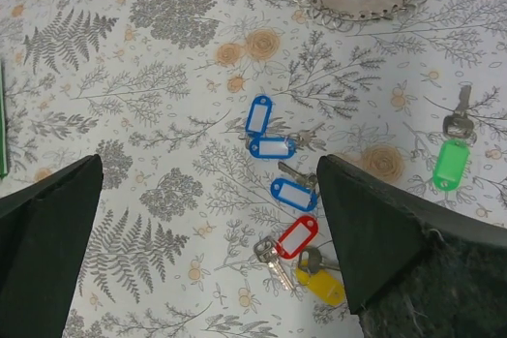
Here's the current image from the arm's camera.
If a robot asked for the rightmost of the green key near [453, 158] and the red tag near [298, 235] picked the green key near [453, 158], did it make a mistake?
Answer:
no
For someone behind the camera facing the same way, is the green key near [453, 158] on their left-hand side?
Answer:
no
With a gradient filter shading the lower part of the frame, which of the red tag near [298, 235] or the green key near [453, 158] receives heavier shading?
Answer:
the red tag
From the camera's view, which side of the gripper, right or left, is the same side the red tag near [298, 235] is on?
Answer:
right
